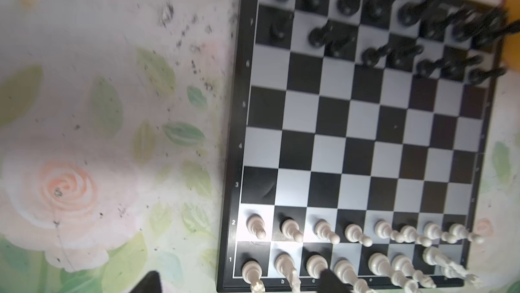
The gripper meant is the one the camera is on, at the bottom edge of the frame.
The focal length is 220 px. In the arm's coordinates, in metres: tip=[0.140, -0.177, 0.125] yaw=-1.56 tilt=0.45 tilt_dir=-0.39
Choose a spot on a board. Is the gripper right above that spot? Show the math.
Board: pixel (361, 147)
Going straight down, the gripper lands at: (216, 210)
Error right in the picture ≈ 0.139 m
Error up in the picture ≈ 0.055 m
Picture right, in the arm's axes = (cos(yaw), sin(yaw)) = (cos(-1.56), sin(-1.56)) = (0.011, -1.000)
Picture up, in the arm's axes = (-sin(yaw), cos(yaw)) = (1.000, 0.011)
Move = error right × picture right + error up × picture up = 0.139 × (0.011, -1.000) + 0.055 × (1.000, 0.011) = (0.057, -0.138) m
Target = tip + move = (0.140, -0.177) + (0.057, -0.138) = (0.197, -0.315) m
Distance to move = √(0.057² + (-0.138)²) = 0.149 m
Lined up (within 0.02 m)? 0.149 ≥ 0.02, so no
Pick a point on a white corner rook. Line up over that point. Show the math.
White corner rook: pixel (252, 271)
Going straight down, the gripper lands at: (216, 210)
Error right in the picture ≈ 0.030 m
Error up in the picture ≈ -0.046 m
Picture right, in the arm's axes = (cos(yaw), sin(yaw)) = (cos(-1.56), sin(-1.56)) = (0.011, -1.000)
Picture up, in the arm's axes = (-sin(yaw), cos(yaw)) = (1.000, 0.011)
Move = error right × picture right + error up × picture up = 0.030 × (0.011, -1.000) + (-0.046) × (1.000, 0.011) = (-0.046, -0.031) m
Target = tip + move = (0.140, -0.177) + (-0.046, -0.031) = (0.094, -0.208) m
Distance to move = √((-0.046)² + (-0.031)²) = 0.055 m
Already lined up (within 0.02 m)? 0.055 ≥ 0.02, so no
